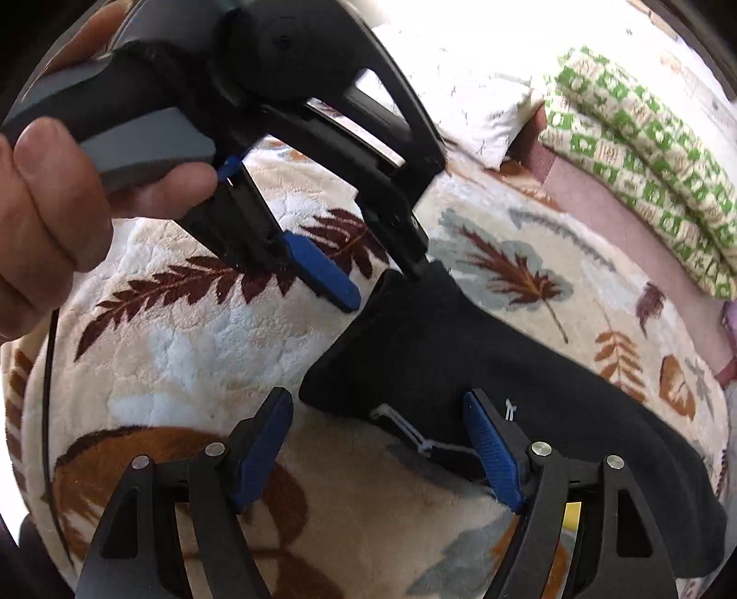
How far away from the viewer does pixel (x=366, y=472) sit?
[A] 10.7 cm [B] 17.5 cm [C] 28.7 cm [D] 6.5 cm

[A]

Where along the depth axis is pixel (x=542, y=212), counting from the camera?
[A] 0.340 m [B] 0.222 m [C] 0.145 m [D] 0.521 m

[A]

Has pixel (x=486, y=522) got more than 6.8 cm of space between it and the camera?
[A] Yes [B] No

[A]

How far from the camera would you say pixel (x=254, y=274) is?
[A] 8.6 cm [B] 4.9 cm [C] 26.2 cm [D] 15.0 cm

[D]

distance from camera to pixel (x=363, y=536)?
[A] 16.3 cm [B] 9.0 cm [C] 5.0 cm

[B]

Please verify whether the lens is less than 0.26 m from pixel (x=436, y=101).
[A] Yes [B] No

[B]

